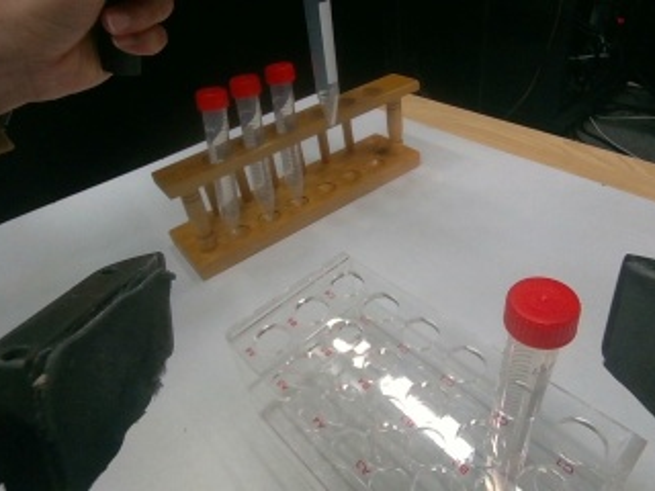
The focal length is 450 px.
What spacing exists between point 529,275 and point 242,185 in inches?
9.70

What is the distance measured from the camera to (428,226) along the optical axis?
1.208ft

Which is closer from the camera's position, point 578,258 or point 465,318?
point 465,318

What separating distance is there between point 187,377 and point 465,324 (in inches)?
7.12

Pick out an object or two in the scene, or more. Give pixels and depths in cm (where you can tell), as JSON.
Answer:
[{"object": "clear plastic rack", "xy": [389, 389]}, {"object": "wooden rack", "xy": [291, 174], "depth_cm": 37.9}]

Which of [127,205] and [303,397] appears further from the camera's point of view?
[127,205]

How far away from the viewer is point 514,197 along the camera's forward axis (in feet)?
1.251

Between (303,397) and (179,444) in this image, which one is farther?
(179,444)

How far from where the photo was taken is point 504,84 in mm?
1486

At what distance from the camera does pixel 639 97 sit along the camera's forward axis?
180.7 centimetres

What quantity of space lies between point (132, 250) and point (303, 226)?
0.155 meters

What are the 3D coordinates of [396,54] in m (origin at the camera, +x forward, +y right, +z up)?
(1.609, 0.250, 0.697)

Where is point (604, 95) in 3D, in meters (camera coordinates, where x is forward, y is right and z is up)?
(1.735, 1.110, 0.603)

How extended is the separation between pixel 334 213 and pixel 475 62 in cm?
135.5

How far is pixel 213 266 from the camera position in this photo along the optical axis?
1.158 feet

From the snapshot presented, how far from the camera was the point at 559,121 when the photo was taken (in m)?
1.552

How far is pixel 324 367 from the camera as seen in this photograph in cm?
19.1

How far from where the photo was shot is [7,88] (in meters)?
0.235
